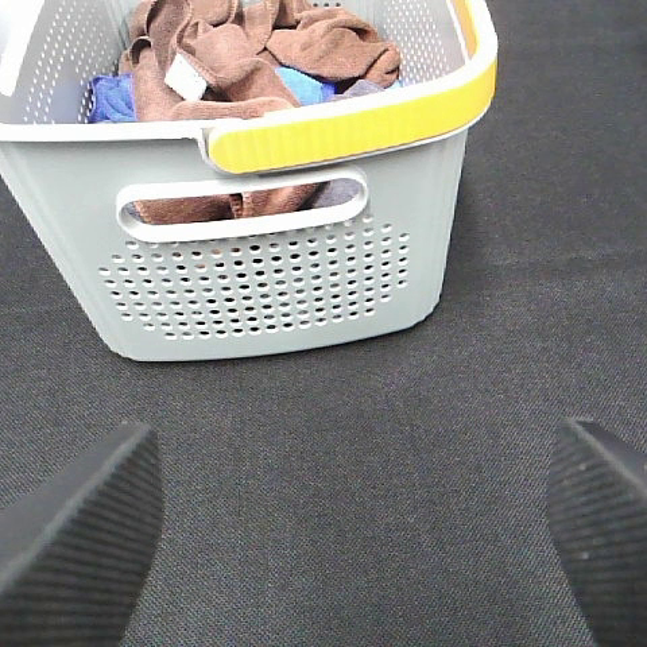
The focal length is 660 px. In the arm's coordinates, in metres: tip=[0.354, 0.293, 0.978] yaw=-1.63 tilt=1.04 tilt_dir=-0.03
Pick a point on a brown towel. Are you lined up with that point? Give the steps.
Brown towel: at (240, 61)
Going straight down, the gripper lands: below the image
Gap right in the image ≈ -0.081 m
Gap up in the image ≈ 0.369 m
Image right, in the arm's axes = (cos(yaw), sin(yaw)) = (cos(-1.63), sin(-1.63)) = (-0.059, -0.998)
Image up, in the arm's axes = (-sin(yaw), cos(yaw)) = (0.998, -0.059)
Move = gap right × image right + gap up × image up = -0.081 × (-0.059, -0.998) + 0.369 × (0.998, -0.059) = (0.373, 0.059) m
New position = tip + move = (0.354, 0.293) + (0.373, 0.059) = (0.727, 0.352) m
Length of the move = √(0.373² + 0.059²) = 0.378 m
Lined up (within 0.02 m)? 0.378 ≥ 0.02, so no
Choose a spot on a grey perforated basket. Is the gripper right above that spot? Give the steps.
Grey perforated basket: at (260, 270)
Going straight down, the gripper lands: below the image
Gap right in the image ≈ -0.053 m
Gap up in the image ≈ 0.190 m
Image right, in the arm's axes = (cos(yaw), sin(yaw)) = (cos(-1.63), sin(-1.63)) = (-0.059, -0.998)
Image up, in the arm's axes = (-sin(yaw), cos(yaw)) = (0.998, -0.059)
Move = gap right × image right + gap up × image up = -0.053 × (-0.059, -0.998) + 0.190 × (0.998, -0.059) = (0.193, 0.042) m
New position = tip + move = (0.354, 0.293) + (0.193, 0.042) = (0.547, 0.335) m
Length of the move = √(0.193² + 0.042²) = 0.198 m
Lined up (within 0.02 m)? 0.198 ≥ 0.02, so no
